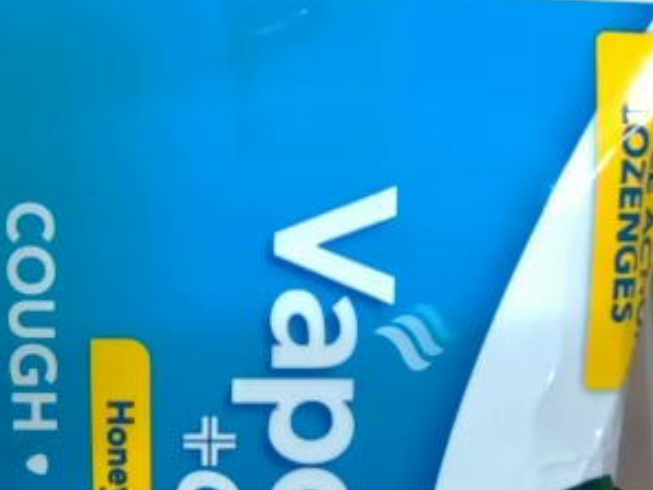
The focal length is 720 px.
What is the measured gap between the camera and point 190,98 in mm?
60

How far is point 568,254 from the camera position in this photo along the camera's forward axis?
6.6 cm

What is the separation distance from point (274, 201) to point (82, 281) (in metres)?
0.018

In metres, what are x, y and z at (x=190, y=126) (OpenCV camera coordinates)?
(-0.012, -0.010, 0.061)

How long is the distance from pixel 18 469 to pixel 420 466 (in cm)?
3.7

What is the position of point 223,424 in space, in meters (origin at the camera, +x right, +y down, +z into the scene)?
(-0.009, 0.016, 0.065)

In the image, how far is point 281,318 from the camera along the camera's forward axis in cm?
6.4

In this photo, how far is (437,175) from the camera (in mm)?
64

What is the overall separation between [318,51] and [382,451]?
3.7cm

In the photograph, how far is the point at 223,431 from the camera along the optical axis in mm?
65

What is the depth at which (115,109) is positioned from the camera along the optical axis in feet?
0.196

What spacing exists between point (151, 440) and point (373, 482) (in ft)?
0.069

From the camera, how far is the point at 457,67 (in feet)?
0.206

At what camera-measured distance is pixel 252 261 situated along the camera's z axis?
0.063 meters

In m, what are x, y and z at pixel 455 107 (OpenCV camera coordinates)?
(0.011, -0.012, 0.063)

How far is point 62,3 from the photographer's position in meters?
0.058

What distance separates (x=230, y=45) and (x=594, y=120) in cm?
3.3
